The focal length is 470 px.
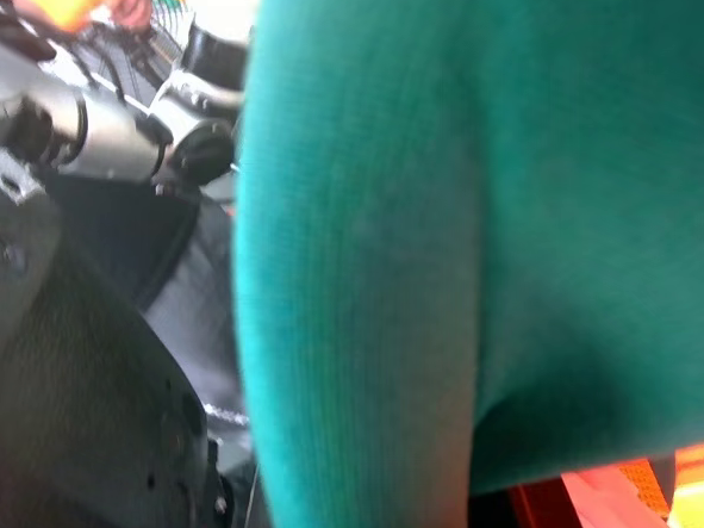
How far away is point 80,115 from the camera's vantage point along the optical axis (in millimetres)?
305

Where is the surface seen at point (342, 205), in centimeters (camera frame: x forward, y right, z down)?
(5.0, -0.1, -0.6)

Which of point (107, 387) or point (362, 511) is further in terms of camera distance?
point (107, 387)

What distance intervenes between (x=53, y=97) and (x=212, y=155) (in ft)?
0.397

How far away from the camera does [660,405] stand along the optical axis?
6.3 cm

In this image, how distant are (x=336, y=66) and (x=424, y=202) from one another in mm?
17

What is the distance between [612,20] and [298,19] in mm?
34

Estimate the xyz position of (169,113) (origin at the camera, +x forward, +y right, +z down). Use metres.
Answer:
(0.363, -0.140, -0.116)

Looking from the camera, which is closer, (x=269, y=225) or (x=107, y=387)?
(x=269, y=225)

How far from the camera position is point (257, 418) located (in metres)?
0.057

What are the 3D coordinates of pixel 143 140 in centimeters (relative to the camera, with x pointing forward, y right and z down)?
(34.6, -15.3, -9.1)

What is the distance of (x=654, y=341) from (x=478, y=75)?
1.59 inches

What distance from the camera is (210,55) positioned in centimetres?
35.8

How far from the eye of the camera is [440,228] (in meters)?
0.053

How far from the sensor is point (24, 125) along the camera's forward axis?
275mm

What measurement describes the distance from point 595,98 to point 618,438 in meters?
0.047

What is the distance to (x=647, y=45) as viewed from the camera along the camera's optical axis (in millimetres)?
51

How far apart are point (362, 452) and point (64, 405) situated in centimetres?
17.8

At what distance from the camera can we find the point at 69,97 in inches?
11.78

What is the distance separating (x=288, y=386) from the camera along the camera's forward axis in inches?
2.08
